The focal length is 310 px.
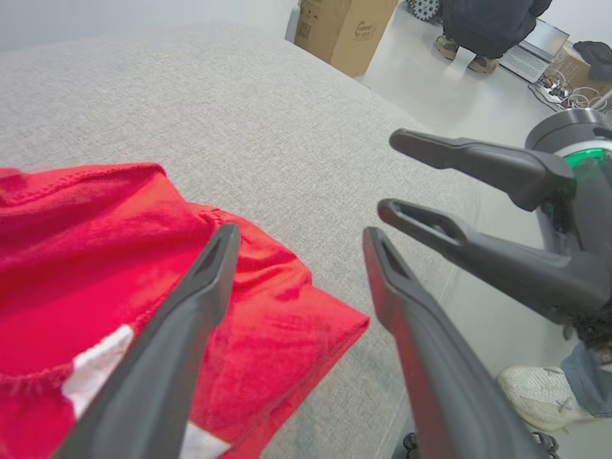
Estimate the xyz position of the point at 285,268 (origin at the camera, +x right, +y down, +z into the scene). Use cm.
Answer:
(-1.1, 2.1, 17.3)

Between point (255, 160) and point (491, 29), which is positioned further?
point (491, 29)

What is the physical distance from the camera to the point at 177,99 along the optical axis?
0.900 feet

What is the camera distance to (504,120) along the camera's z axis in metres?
1.472

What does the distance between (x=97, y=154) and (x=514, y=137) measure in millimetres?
1621

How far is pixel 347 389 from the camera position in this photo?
191 millimetres

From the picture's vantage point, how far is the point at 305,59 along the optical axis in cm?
43.9

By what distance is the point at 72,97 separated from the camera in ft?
0.771

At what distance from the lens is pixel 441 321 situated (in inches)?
2.71

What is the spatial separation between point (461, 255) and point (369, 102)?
359mm

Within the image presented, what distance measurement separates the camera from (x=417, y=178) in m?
0.342

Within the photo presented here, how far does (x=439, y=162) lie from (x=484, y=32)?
1984 millimetres

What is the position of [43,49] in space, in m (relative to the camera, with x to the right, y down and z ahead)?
(-0.256, -0.176, 0.273)

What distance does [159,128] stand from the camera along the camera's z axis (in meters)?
0.243

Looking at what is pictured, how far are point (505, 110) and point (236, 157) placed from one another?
5.888 feet

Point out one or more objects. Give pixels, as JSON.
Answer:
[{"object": "shorts", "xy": [44, 255]}]

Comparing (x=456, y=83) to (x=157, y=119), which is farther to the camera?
(x=456, y=83)

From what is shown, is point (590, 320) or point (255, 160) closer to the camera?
point (590, 320)
